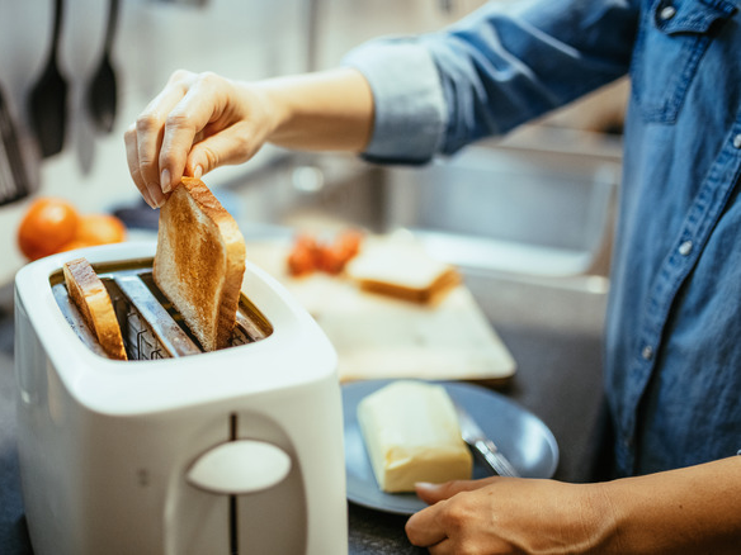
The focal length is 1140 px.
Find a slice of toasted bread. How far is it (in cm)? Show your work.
Pixel: (201, 262)
Opposite edges: (187, 178), (215, 349)
Apparent span = √((215 − 187)² + (349 − 178)²) = 173 px
Physical span ≈ 11.2 cm
Depth = focal length × physical span / apparent span = 1140 × 11.2 / 173 = 73.8 cm
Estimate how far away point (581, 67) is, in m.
1.04
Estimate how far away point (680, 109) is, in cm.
89.5
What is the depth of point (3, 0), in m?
1.12
